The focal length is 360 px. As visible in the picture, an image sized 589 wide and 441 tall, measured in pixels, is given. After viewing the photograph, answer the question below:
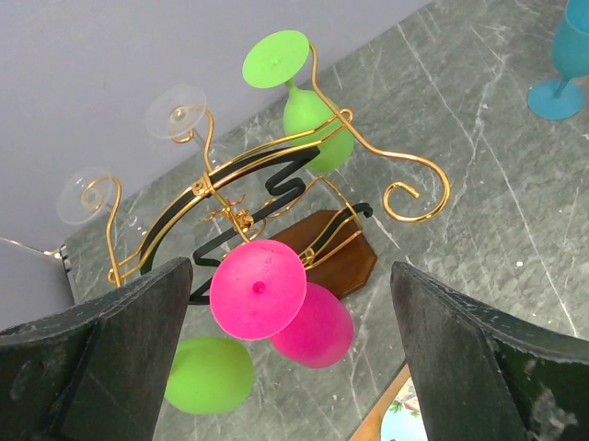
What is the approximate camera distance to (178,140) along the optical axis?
37.5 cm

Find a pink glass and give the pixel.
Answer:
(317, 329)

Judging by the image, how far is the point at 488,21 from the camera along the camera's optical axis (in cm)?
64.8

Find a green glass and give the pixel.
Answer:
[317,124]

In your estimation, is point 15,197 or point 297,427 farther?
point 15,197

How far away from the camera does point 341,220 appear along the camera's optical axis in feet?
1.569

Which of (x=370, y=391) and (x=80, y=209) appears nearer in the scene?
(x=80, y=209)

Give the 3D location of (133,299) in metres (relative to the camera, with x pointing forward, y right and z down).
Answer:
(0.100, -0.045, 0.021)

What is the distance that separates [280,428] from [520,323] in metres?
0.475

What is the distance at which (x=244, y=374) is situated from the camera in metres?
0.399

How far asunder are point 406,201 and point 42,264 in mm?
658

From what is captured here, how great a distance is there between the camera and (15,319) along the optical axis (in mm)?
538

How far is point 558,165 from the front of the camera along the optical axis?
0.523 metres

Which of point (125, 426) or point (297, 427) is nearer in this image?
point (125, 426)

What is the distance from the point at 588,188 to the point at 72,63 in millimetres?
723

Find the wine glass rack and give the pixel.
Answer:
[340,258]

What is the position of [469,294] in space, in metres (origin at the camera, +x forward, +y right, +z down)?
(0.487, 0.239, 0.097)

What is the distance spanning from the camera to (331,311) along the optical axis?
34.4 cm

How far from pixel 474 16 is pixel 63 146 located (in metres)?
0.746

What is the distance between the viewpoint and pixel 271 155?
30.6cm
